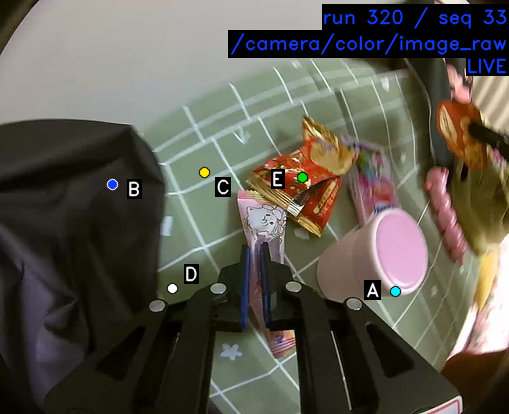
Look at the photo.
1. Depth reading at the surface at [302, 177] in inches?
Around 5.2 in.
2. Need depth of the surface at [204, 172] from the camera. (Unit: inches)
Around 6.3 in.
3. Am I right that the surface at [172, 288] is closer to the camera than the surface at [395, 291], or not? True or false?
False.
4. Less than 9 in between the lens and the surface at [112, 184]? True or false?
True.
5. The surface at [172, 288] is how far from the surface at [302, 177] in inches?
Around 4.7 in.
